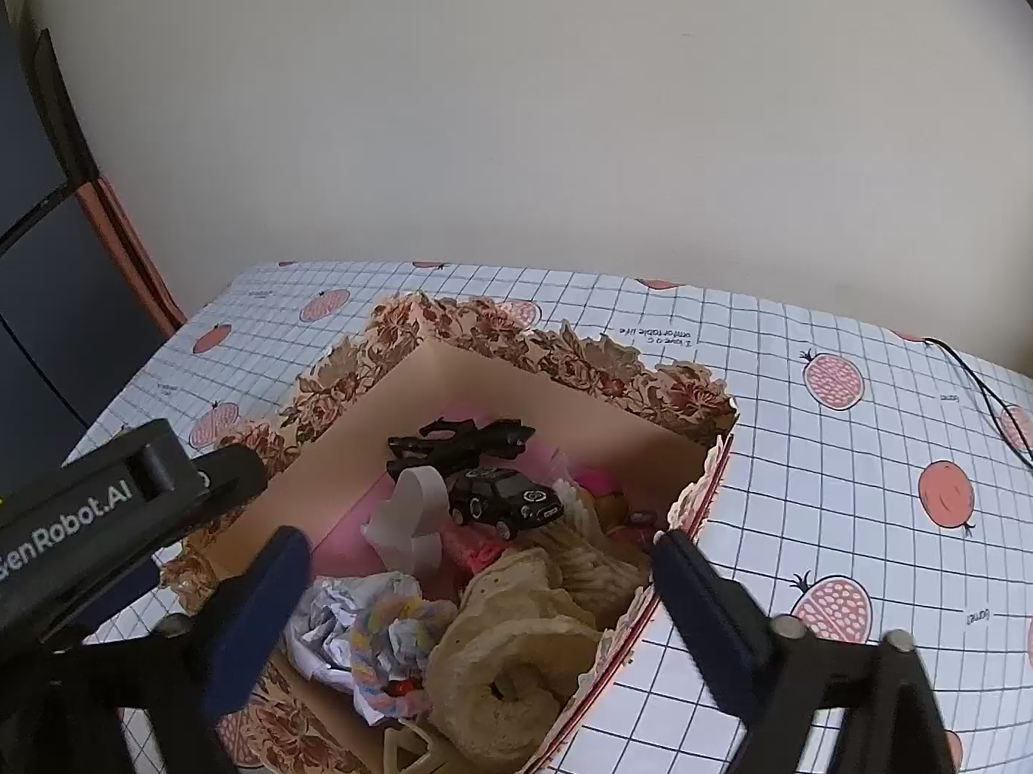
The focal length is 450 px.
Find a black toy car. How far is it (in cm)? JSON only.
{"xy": [503, 499], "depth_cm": 23.0}
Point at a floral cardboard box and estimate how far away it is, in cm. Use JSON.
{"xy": [425, 356], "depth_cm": 34.3}
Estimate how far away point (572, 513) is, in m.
0.23
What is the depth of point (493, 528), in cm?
23.8
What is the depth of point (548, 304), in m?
0.46
